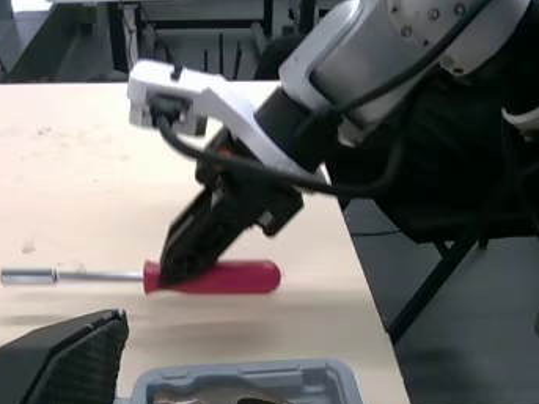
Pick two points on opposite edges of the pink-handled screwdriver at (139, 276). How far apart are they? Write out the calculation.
True size ~ 18.4 cm
Edge pixels: (0, 276), (280, 276)
Size in pixels = 280 - 0 = 280 px
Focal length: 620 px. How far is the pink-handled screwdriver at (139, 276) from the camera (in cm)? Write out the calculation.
Distance = focal length * true size / size in pixels = 620 * 18.4 / 280 = 40.7 cm
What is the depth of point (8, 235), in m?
0.471
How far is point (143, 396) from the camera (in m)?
0.318
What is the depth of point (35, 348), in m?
0.077
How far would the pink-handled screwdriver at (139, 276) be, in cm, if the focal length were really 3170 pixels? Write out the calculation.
Distance = focal length * true size / size in pixels = 3170 * 18.4 / 280 = 208.3 cm
